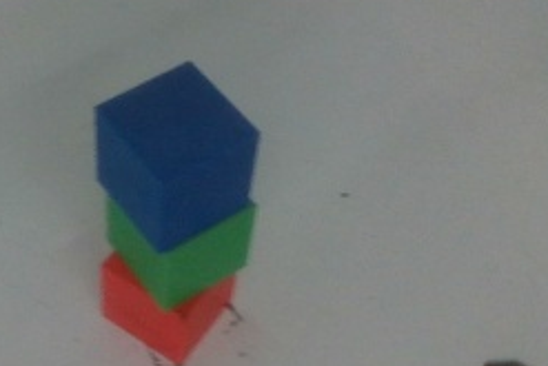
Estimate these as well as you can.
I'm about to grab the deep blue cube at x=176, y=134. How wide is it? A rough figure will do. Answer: Roughly 70 mm.
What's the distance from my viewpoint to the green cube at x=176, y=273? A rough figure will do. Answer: Roughly 458 mm.
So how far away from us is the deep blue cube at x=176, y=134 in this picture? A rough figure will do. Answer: Roughly 414 mm.
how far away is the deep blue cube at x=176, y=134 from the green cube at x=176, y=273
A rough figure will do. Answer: Roughly 76 mm.
